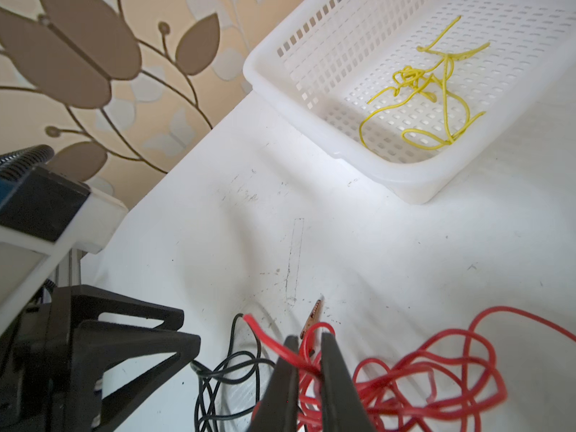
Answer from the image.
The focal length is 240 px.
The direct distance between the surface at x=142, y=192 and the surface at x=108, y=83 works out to 19.6 cm.
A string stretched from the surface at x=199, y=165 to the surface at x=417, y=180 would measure 37.8 cm.
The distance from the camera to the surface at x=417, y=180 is 12.4 cm.
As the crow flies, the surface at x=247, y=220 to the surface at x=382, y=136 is 19.1 cm.
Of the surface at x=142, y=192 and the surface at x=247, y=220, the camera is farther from the surface at x=142, y=192.
